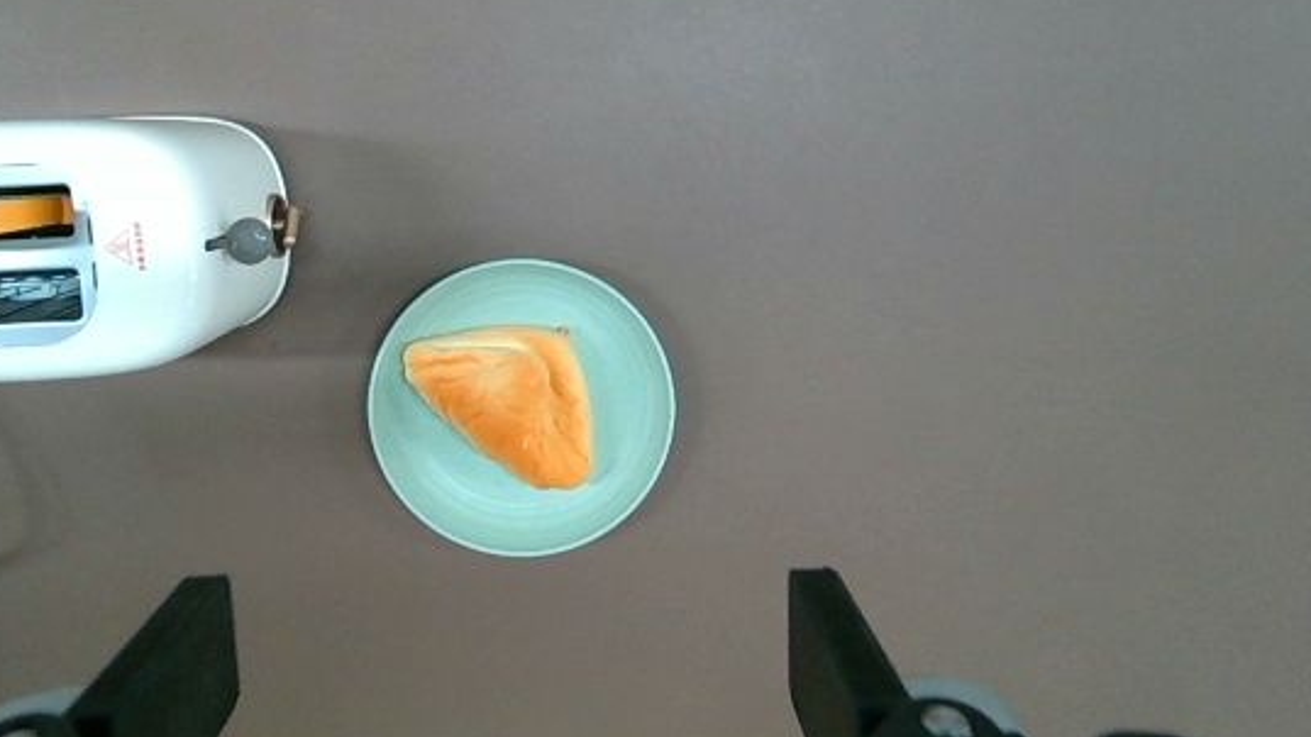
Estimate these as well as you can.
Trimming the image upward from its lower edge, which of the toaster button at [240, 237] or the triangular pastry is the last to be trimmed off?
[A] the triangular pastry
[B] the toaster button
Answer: [B] the toaster button
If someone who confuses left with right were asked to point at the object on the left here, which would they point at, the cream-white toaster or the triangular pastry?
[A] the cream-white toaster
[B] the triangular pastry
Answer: [B] the triangular pastry
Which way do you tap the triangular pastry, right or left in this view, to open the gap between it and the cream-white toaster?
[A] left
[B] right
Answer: [B] right
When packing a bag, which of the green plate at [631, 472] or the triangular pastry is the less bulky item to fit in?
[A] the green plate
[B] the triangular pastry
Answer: [B] the triangular pastry
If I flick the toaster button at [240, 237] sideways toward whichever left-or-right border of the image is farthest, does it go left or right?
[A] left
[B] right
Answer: [B] right
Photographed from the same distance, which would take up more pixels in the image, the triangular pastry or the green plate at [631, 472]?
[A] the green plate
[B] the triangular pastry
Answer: [A] the green plate
